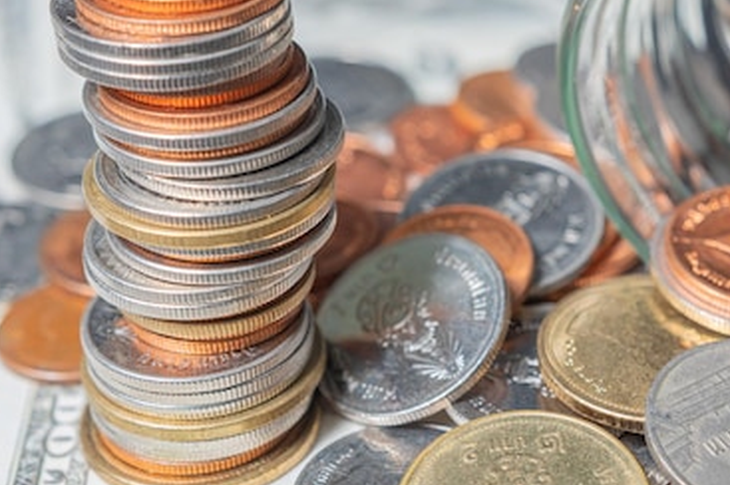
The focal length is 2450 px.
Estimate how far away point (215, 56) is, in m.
0.206
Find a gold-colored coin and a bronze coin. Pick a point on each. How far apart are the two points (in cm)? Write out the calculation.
Gold-colored coin: pixel (211, 424), depth ≈ 22.4 cm
Bronze coin: pixel (209, 112), depth ≈ 21.0 cm
Difference across the image ≈ 2.8 cm
Depth difference = 22.4 − 21.0 = 1.4 cm
Straight-line distance = √(difference across the image² + depth difference²) = √(2.8² + 1.4²) = 3.1 cm
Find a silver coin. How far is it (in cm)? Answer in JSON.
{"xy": [233, 161], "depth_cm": 21.2}
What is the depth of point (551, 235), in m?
0.253
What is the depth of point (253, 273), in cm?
21.6
